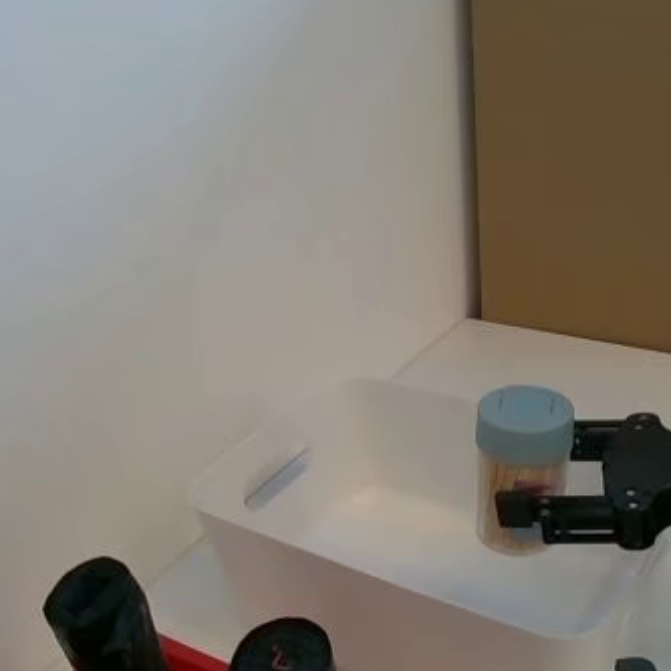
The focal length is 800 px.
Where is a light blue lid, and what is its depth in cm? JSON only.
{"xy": [526, 422], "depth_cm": 39.7}
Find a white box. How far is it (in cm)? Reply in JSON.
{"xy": [339, 512], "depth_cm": 67.8}
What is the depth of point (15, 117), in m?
0.459
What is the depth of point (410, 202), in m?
0.843
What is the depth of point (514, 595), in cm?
58.8
